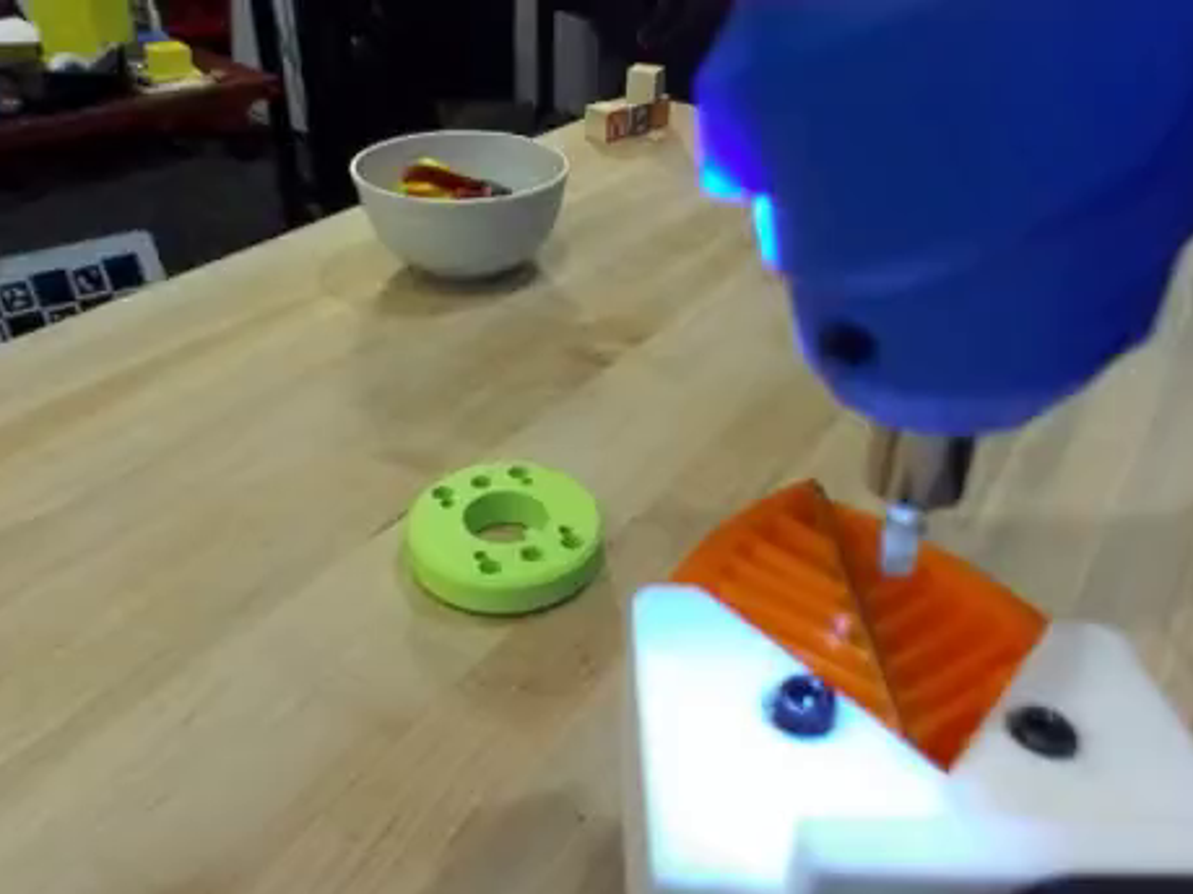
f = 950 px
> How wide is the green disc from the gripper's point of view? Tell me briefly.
The estimated width of the green disc is 3.4 in.
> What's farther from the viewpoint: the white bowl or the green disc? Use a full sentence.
Of the white bowl and the green disc, the more distant from the viewpoint is the white bowl.
